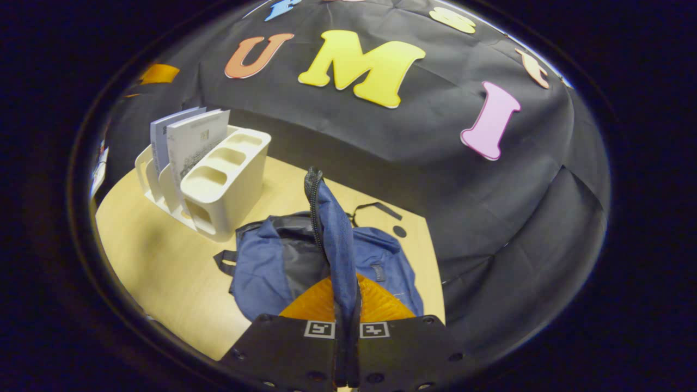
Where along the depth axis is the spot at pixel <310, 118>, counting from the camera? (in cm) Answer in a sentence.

The estimated depth of the spot at pixel <310, 118> from the camera is 53.4 cm.

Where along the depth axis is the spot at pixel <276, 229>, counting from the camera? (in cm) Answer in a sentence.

The estimated depth of the spot at pixel <276, 229> from the camera is 35.9 cm.

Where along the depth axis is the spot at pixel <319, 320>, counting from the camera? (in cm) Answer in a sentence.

The estimated depth of the spot at pixel <319, 320> from the camera is 7.6 cm.

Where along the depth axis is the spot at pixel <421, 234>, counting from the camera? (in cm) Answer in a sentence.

The estimated depth of the spot at pixel <421, 234> from the camera is 60.9 cm.

